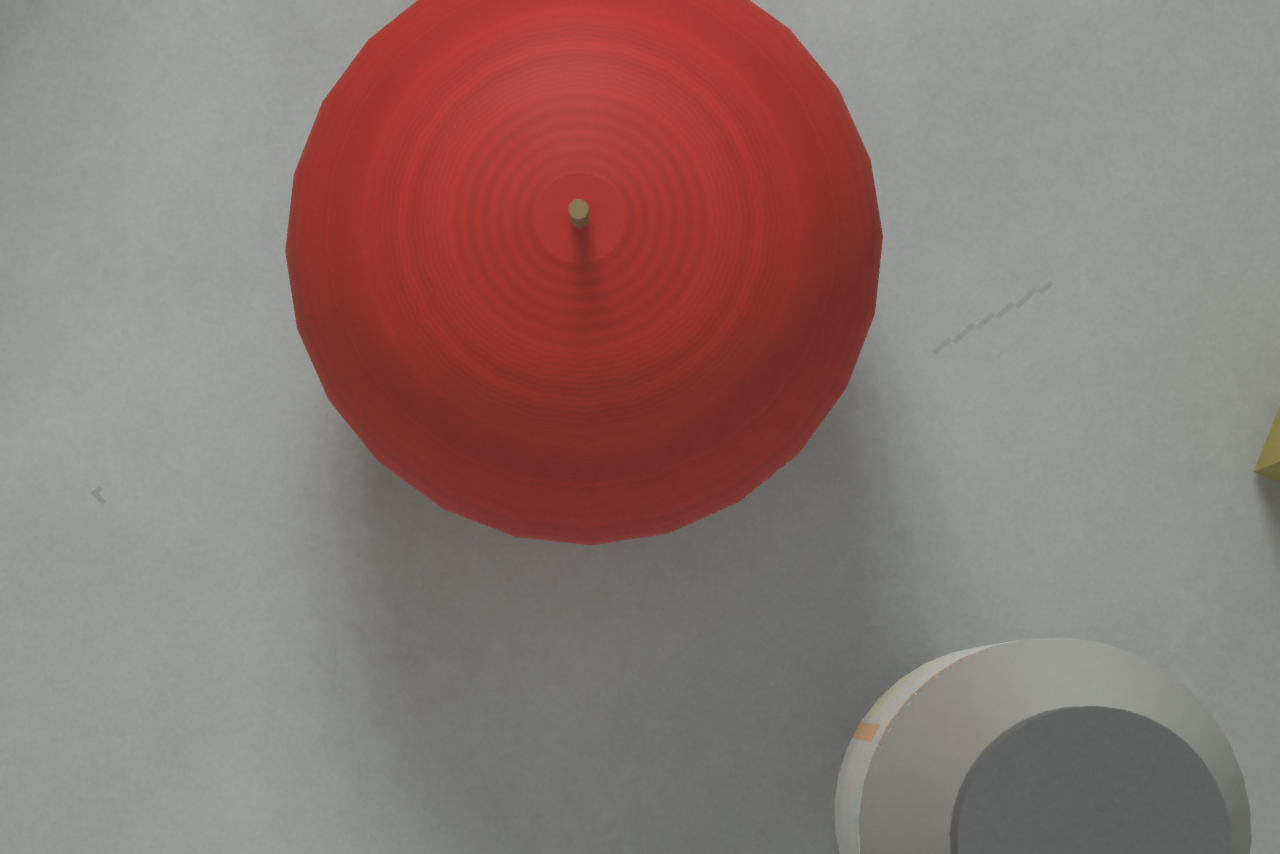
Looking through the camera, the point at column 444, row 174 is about 56.3 centimeters away.
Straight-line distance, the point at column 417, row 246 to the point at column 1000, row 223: 10.6 centimeters.
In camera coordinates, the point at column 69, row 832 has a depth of 62.9 centimeters.
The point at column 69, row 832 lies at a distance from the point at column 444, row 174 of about 12.5 centimeters.
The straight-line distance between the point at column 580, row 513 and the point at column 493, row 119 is 5.4 centimeters.
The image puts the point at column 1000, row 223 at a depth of 63.4 centimeters.
